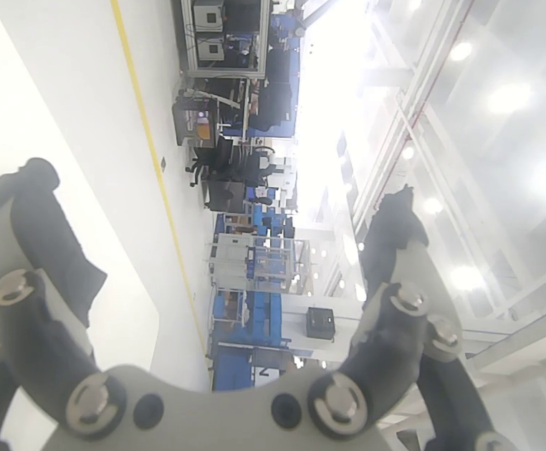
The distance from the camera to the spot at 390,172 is 639.3 centimeters.
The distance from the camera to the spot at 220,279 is 537.7 centimeters.
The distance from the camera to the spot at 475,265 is 523.2 centimeters.
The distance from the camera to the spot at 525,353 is 485.9 centimeters.
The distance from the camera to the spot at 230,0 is 268.9 centimeters.
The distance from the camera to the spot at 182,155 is 327.4 centimeters.
